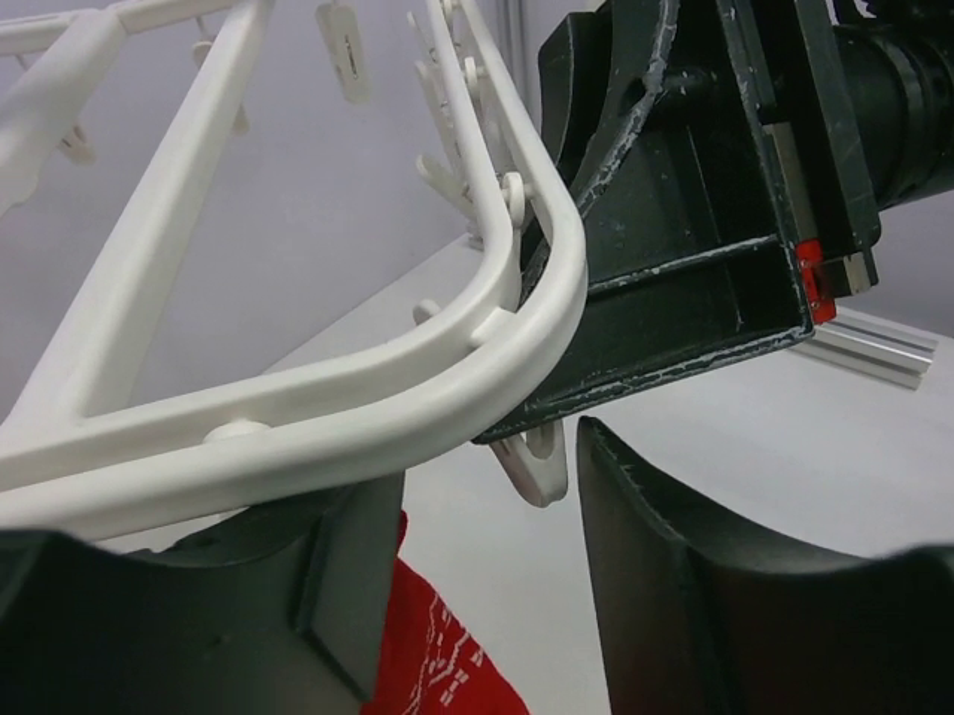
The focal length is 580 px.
**How far does the dangling clip at 537,466 sit from the gripper fingertips in meters? Just the number.**
0.026

